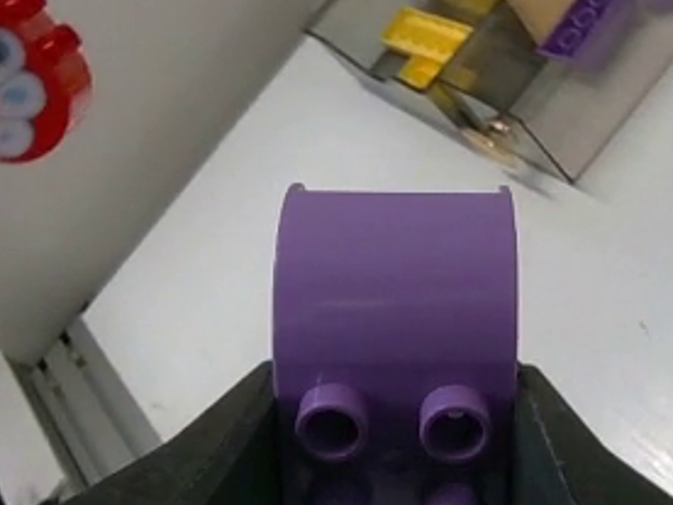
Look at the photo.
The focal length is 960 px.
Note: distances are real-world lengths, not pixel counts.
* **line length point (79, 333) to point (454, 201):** 70.0 centimetres
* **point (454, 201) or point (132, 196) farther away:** point (132, 196)
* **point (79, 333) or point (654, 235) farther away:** point (79, 333)
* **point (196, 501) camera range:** 9.2 centimetres
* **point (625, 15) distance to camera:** 51.2 centimetres
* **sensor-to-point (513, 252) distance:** 12.6 centimetres
